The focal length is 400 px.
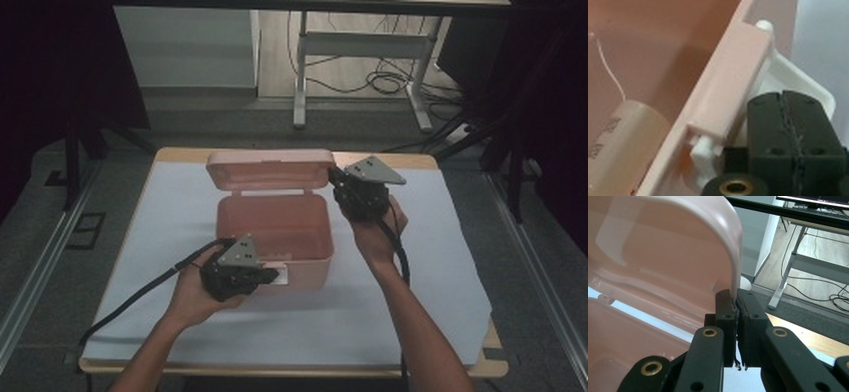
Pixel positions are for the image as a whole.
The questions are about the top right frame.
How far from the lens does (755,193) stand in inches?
2.91

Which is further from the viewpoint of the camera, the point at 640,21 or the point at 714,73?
the point at 640,21

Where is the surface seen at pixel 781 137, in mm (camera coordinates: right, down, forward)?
(14, 9, 87)

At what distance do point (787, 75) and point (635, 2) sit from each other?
0.561 feet

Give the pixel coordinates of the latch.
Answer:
(818, 91)

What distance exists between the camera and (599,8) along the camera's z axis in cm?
27.8

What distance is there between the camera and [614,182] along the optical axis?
0.214m

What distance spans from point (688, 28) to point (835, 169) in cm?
19.4

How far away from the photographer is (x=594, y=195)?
0.211 m

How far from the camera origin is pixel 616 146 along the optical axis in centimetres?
22.0

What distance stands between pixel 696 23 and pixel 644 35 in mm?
42

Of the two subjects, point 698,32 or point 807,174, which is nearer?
point 807,174

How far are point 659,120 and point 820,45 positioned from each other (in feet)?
0.378

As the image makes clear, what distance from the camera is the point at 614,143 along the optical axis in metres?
0.221

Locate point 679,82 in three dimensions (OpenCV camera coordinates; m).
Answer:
(-0.023, -0.009, 0.254)

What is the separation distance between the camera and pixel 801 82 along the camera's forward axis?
0.123 m

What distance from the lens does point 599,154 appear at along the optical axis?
0.220 metres

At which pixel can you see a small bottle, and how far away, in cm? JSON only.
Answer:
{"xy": [603, 163], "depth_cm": 21.7}
